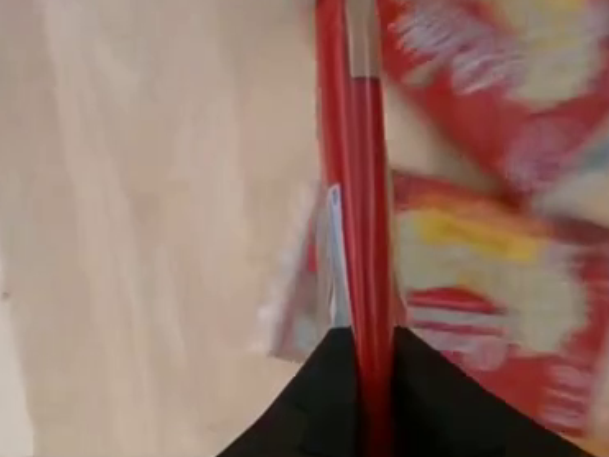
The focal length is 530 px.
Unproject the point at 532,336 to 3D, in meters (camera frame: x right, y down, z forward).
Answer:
(0.109, 0.051, 0.247)

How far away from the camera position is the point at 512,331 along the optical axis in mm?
248

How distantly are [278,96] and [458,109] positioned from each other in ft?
0.290

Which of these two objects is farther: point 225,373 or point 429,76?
point 225,373

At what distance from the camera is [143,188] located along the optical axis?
0.920 ft

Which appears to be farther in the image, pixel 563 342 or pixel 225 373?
pixel 225 373

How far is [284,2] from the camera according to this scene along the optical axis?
0.269 m

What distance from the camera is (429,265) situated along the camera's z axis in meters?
0.253

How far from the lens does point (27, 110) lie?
0.939 feet

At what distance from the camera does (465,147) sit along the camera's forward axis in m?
0.249

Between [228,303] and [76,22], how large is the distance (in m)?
0.164

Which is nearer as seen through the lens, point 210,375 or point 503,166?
point 503,166

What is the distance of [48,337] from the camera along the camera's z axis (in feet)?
0.951

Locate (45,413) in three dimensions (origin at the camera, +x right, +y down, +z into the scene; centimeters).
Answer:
(-14.3, 10.2, 29.2)

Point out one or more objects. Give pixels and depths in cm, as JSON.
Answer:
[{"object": "red popcorn bag", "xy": [355, 203], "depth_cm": 9.9}]

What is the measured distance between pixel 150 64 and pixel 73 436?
20.3 cm

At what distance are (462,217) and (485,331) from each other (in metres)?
0.055

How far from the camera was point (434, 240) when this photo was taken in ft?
0.832
